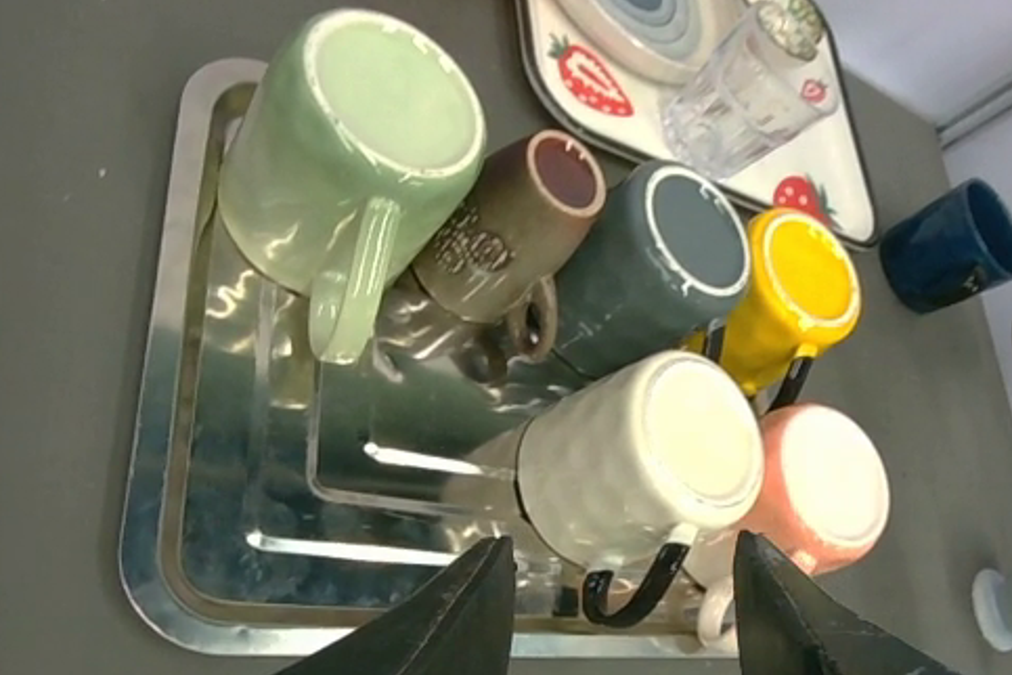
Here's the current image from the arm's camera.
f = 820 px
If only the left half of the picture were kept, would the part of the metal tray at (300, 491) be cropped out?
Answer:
no
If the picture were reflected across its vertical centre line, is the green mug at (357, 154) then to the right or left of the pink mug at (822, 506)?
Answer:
right
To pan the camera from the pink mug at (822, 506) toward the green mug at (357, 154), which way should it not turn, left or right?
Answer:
right
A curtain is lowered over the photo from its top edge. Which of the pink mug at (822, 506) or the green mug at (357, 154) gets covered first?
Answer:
the green mug
